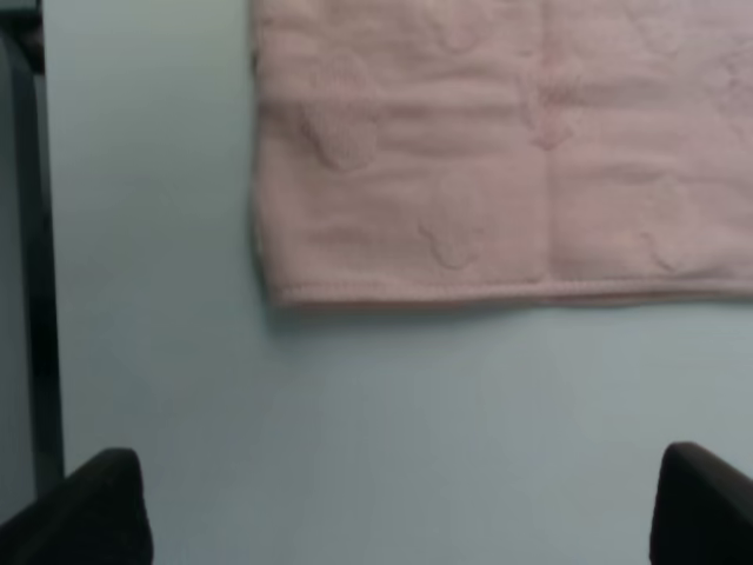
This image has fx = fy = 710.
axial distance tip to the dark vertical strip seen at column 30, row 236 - 16 centimetres
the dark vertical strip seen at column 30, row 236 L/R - left
